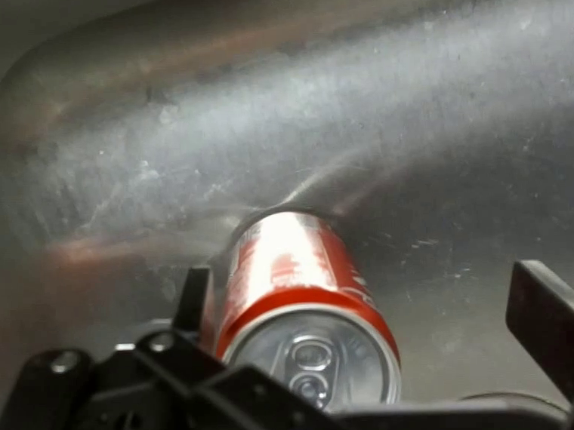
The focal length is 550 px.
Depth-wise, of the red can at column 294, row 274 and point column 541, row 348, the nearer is point column 541, row 348.
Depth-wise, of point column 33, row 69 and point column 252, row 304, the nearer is point column 252, row 304.
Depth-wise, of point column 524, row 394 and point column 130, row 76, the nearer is point column 130, row 76.
